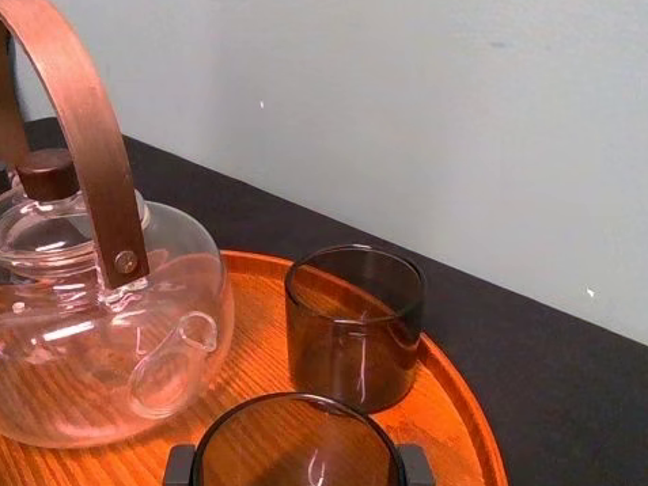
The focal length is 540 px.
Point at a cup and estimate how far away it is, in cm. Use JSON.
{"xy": [353, 295], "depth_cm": 28.1}
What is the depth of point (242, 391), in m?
0.280
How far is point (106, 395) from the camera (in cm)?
22.6
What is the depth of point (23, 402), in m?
0.227
